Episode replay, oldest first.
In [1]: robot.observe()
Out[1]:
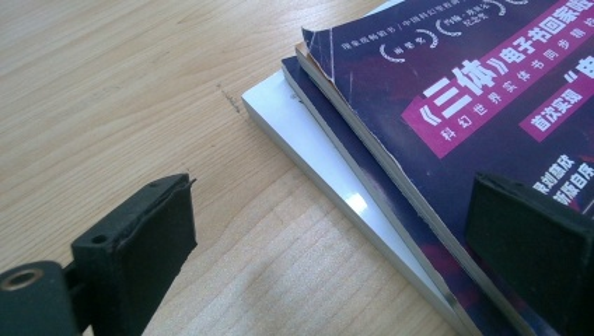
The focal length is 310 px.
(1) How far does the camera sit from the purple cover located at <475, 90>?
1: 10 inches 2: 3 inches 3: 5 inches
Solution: 3
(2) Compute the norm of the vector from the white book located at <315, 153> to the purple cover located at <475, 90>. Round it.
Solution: 3 inches
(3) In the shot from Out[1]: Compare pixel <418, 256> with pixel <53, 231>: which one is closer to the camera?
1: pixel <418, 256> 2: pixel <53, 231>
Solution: 1
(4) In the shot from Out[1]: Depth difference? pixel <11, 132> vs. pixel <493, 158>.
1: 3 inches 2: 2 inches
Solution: 1
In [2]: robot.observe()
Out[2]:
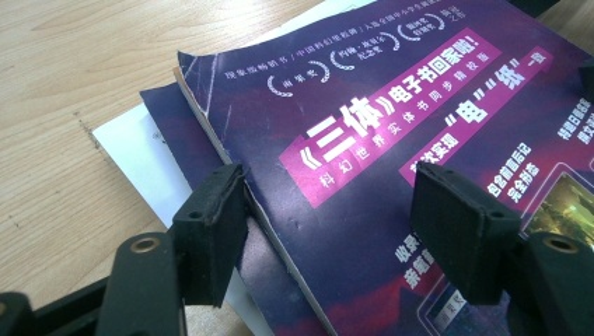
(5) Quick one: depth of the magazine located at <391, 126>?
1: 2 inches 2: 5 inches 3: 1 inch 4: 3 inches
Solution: 2
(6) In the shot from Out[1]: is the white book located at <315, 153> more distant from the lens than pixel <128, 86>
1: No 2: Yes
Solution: 1
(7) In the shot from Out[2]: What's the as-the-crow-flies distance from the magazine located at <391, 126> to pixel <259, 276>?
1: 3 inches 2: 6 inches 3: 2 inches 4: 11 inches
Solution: 1
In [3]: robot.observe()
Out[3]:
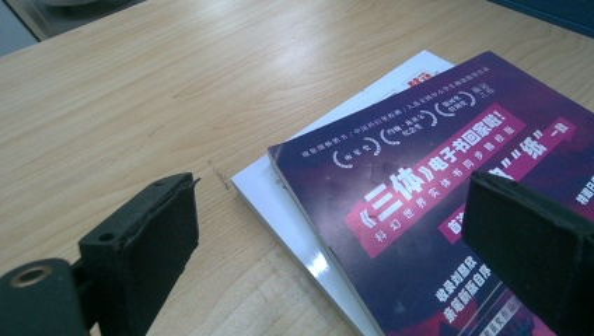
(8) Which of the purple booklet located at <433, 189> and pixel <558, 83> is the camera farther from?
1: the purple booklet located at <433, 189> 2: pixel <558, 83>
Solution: 2
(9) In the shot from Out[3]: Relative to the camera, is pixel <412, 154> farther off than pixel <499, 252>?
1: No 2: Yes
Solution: 2
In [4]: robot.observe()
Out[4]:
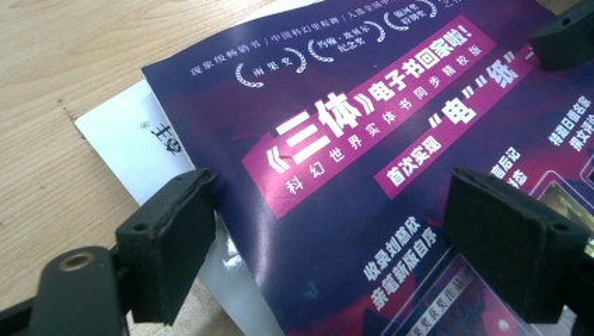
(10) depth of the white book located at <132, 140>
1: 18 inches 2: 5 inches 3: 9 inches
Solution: 2
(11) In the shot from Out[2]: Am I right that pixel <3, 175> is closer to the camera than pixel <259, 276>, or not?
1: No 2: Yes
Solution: 1
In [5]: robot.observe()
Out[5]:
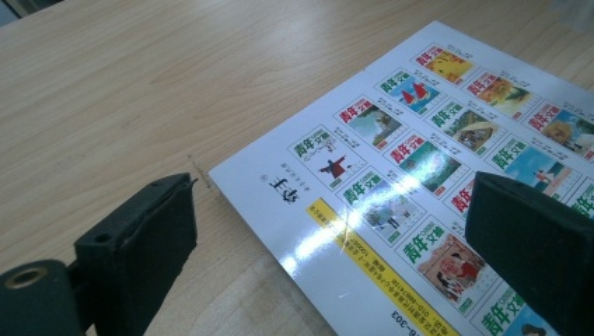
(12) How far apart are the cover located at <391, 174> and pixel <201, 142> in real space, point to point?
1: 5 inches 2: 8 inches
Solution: 1
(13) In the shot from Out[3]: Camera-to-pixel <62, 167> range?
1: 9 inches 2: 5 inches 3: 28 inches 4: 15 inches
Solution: 1
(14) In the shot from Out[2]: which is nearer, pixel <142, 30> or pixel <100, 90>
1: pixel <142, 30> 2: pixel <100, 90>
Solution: 2
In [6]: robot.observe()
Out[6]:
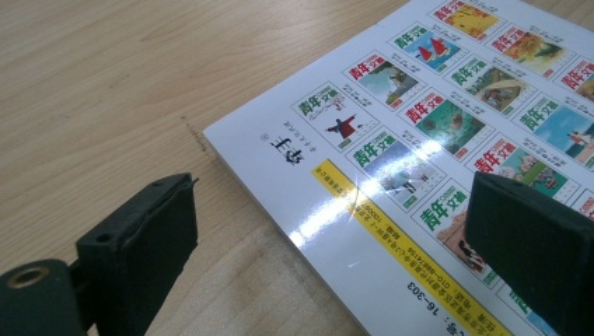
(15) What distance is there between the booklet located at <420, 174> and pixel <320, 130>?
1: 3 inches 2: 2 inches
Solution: 2
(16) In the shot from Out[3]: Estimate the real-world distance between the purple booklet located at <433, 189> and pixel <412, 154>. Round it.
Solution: 1 inch
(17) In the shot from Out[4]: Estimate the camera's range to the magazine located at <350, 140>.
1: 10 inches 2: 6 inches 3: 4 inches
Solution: 3
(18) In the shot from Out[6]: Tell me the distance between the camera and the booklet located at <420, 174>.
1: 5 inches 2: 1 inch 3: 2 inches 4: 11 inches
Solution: 1
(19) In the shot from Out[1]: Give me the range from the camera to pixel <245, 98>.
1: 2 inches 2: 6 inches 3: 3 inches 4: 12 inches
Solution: 2
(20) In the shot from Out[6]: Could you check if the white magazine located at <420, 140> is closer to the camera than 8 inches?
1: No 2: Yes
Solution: 2
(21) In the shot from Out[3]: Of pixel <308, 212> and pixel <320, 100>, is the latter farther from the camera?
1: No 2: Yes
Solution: 2
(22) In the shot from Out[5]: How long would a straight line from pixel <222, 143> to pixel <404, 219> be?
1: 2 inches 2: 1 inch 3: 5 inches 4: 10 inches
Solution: 3
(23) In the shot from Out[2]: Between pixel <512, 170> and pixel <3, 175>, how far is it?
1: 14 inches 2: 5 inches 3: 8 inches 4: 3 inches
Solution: 3
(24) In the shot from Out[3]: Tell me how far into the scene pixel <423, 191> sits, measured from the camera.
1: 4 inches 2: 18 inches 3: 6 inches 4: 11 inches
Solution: 3
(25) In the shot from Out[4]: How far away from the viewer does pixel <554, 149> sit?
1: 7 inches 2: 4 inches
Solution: 2
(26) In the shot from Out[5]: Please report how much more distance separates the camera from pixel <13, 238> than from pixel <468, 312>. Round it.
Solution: 2 inches
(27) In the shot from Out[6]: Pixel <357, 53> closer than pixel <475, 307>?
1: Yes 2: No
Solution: 2
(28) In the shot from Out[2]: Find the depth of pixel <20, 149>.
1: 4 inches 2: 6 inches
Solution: 2
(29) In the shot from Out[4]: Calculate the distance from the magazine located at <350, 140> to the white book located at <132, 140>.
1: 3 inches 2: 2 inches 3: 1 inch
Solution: 1
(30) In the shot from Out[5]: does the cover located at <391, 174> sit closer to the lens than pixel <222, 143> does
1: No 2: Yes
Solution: 2
